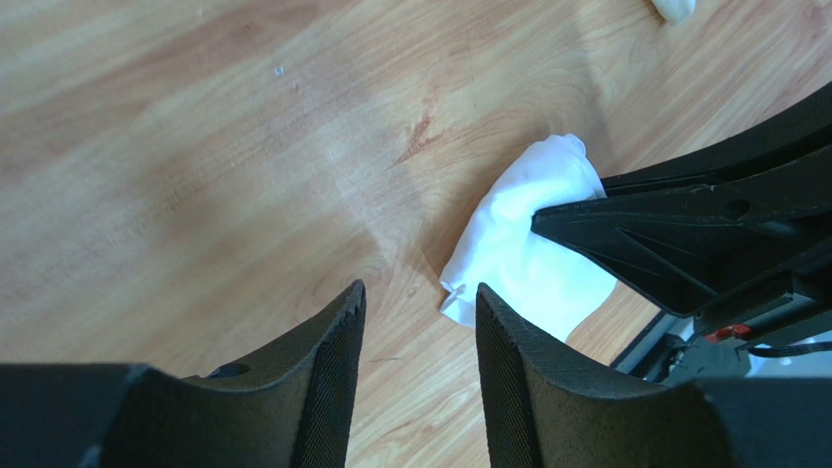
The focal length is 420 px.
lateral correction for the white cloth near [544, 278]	right
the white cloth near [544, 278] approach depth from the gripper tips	4 cm
